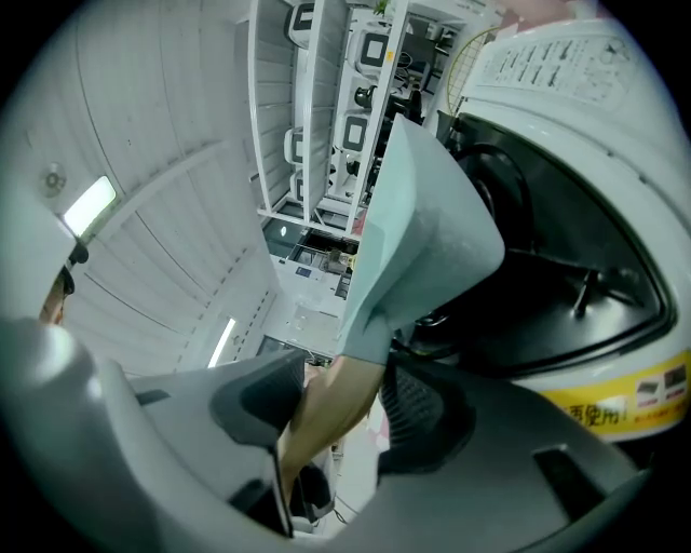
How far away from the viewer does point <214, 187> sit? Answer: 1.70 m
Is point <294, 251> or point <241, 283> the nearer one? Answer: point <241, 283>
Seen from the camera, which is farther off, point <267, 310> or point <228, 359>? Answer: point <267, 310>
